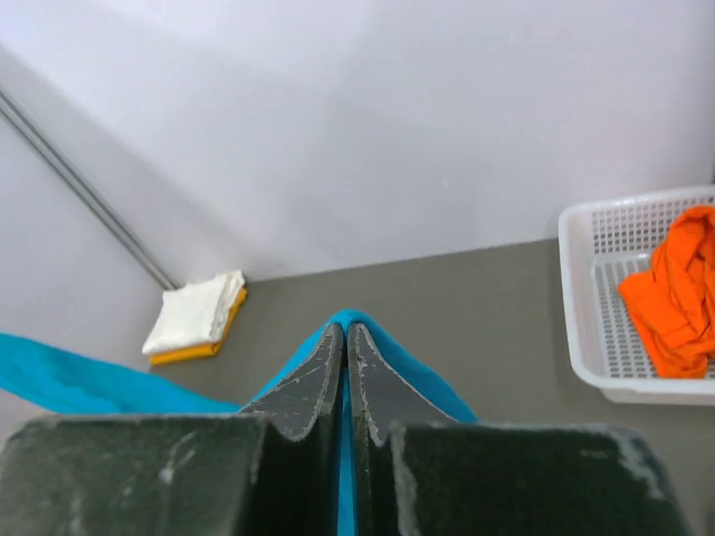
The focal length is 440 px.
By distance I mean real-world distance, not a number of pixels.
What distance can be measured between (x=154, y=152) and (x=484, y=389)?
2.515 feet

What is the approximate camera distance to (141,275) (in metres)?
1.108

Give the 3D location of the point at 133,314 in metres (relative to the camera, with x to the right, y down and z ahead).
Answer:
(-0.554, 0.105, 1.075)

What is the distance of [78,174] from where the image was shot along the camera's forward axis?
0.960m

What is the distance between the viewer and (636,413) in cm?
56.2

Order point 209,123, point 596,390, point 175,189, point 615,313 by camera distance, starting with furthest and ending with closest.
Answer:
point 175,189 > point 209,123 > point 615,313 > point 596,390

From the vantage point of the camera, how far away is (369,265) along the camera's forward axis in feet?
3.237

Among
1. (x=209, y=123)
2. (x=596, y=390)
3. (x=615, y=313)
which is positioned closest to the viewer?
(x=596, y=390)

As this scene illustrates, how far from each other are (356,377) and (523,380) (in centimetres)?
62.6

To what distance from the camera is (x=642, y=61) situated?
606 millimetres

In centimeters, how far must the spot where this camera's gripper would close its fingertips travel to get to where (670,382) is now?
48.7

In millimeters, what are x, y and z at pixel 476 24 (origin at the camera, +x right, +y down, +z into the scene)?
(168, -350, 613)

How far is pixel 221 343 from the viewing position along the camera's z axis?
3.204 ft

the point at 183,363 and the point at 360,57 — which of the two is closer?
the point at 360,57

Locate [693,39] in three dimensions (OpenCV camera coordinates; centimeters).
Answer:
(44.6, -30.9, 57.6)

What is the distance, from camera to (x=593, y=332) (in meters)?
0.648

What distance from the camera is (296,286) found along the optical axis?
40.39 inches

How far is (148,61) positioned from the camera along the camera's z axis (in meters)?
0.744

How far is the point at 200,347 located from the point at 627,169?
0.889 metres

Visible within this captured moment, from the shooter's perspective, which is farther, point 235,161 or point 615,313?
point 235,161

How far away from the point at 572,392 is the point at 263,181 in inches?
26.17

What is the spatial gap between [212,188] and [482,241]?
0.570 meters

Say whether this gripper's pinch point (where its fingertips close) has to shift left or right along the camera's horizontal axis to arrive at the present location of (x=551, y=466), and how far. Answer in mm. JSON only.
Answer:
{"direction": "right", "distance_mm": 18}

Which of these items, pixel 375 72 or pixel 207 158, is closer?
pixel 375 72

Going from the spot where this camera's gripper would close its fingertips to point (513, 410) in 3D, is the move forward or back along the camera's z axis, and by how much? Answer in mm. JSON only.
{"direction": "forward", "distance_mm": 477}

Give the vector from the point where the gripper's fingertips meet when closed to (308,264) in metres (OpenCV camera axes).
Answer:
(-0.110, -0.038, 0.880)

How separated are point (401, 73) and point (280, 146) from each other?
26.4 centimetres
